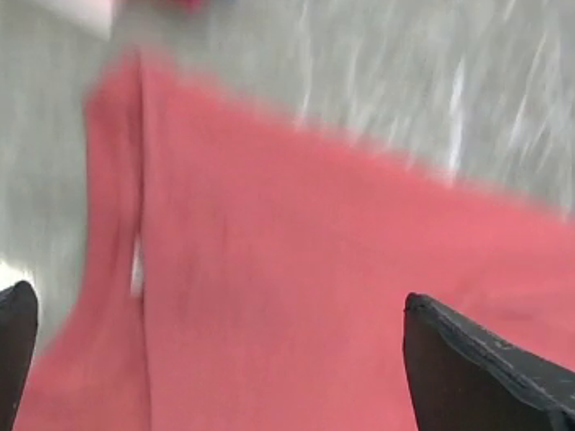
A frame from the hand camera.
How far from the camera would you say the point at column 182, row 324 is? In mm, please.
Somewhere near 344 millimetres.
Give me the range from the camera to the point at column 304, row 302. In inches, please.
Roughly 15.0 inches.
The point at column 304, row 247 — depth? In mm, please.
It's about 388 millimetres away.
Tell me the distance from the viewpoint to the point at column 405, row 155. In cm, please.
44.4 centimetres, roughly.
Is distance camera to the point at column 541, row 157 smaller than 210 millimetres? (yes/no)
No.
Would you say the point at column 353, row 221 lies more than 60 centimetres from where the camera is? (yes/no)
No.
